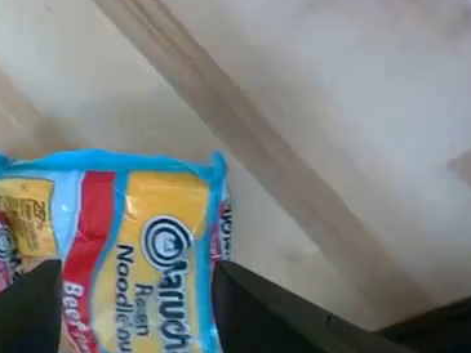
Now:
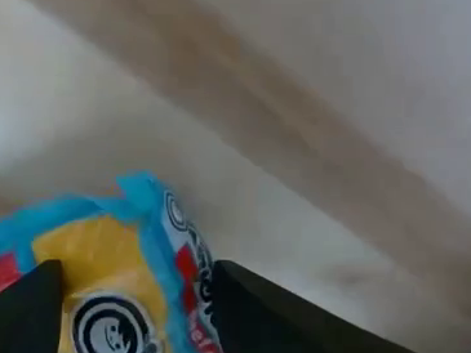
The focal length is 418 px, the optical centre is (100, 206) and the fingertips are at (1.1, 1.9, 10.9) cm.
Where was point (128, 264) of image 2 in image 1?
[193, 205]
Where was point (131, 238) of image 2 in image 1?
[202, 191]
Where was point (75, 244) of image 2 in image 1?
[162, 183]
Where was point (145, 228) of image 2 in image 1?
[213, 187]
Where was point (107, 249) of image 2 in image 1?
[184, 193]
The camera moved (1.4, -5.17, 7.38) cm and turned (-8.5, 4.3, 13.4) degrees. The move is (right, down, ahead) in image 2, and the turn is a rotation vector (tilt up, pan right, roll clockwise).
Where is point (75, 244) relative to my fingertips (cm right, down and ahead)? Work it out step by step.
Match in image 1: (162, 183)
Lens distortion: small
Without the rotation = (162, 183) rotated by (8.5, -4.3, -13.4) degrees = (117, 110)
Shift in y = 110 - 244 = -134 px
Pixels from centre = 110 - 206 = -96 px
Depth = (focal length * move down - pixels from centre * move ahead) / shift = (418 * (-5.17) - (-96) * 7.38) / (-134) = (-2161.06 - (-708.48)) / (-134) = -1452.58 / (-134) = 10.8 cm
Right of the camera = (x - centre x) * depth / focal length = (75 - 100) * 10.8 / 418 = -0.6 cm
Down from the camera = (y - centre y) * depth / focal length = (244 - 206) * 10.8 / 418 = 1.0 cm
From the fingertips = (right, down, depth) - fingertips = (-0.6, 1.0, 10.8) - (1.1, 1.9, 10.9) = (-1.7, -0.9, -0.1) cm
Would closing now pinch that exact spot? yes
